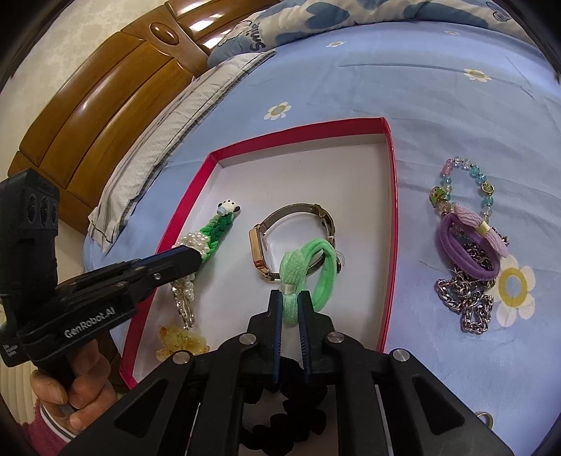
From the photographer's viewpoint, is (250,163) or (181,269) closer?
(181,269)

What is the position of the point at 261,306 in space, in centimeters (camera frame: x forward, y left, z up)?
(15.0, 1.7, -4.6)

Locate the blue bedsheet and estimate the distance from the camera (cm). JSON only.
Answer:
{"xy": [438, 105], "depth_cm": 15.4}

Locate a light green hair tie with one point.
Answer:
(302, 270)

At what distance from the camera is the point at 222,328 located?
0.15m

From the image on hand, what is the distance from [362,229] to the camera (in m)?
0.14

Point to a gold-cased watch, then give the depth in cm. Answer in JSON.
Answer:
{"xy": [291, 242], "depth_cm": 16.5}

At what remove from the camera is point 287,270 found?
5.13 inches

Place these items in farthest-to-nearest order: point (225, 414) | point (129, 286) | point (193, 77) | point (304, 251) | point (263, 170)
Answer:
point (193, 77) → point (263, 170) → point (304, 251) → point (129, 286) → point (225, 414)

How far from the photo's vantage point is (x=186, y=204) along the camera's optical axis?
229 mm

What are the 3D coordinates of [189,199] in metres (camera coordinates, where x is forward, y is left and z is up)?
(0.232, 0.112, 0.050)

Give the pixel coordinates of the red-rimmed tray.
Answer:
[391, 195]

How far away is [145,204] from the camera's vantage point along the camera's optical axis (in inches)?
14.39

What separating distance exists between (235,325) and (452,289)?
5.91 inches

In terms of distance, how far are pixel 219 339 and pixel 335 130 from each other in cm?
20.9

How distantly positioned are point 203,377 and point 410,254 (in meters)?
0.13

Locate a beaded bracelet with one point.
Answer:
(466, 182)

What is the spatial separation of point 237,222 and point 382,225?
0.13 m

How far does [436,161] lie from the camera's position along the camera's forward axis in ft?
0.45

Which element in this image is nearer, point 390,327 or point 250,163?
point 390,327

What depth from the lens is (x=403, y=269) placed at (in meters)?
0.12

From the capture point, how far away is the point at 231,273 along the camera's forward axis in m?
0.18
